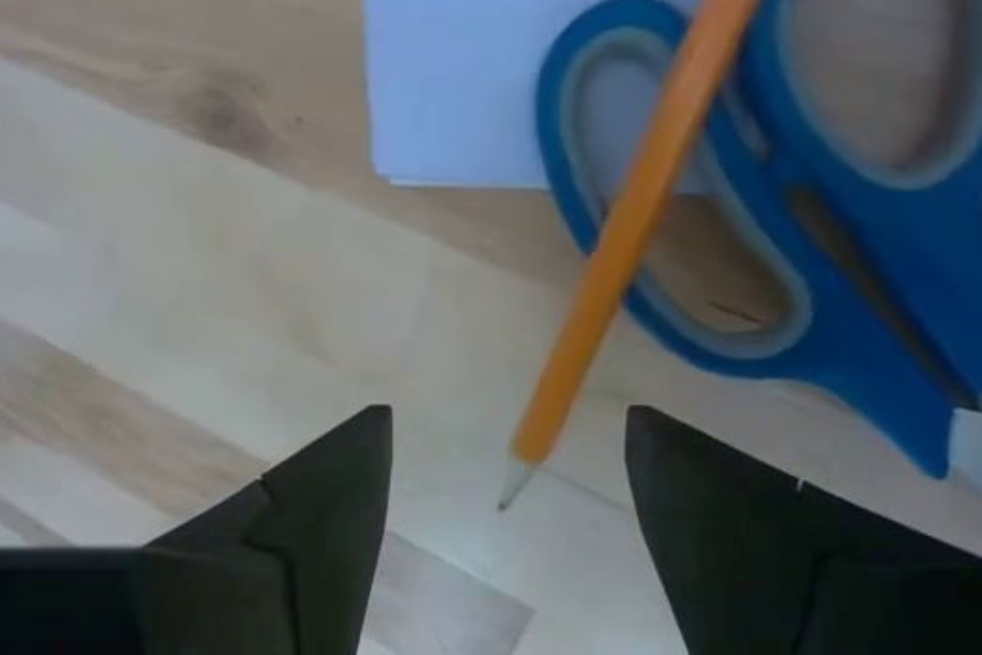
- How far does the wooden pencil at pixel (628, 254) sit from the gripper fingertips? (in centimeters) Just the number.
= 3.6
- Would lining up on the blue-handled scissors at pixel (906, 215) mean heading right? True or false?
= True.
